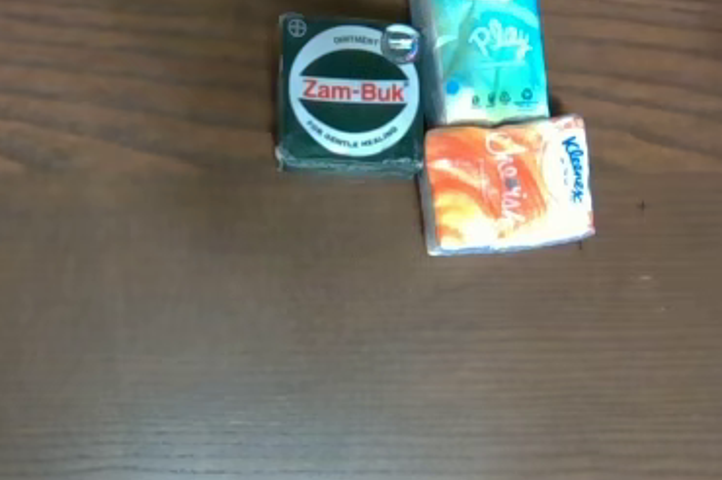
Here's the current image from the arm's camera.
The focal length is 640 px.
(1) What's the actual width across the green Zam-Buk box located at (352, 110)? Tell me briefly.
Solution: 5.9 centimeters or so.
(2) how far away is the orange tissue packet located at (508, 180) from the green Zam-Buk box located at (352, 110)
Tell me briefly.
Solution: Somewhere around 7.3 centimeters.
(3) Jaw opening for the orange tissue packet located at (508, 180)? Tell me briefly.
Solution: Somewhere near 7.3 centimeters.
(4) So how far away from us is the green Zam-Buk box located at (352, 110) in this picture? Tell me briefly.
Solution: It's roughly 27.0 centimeters from the lens.
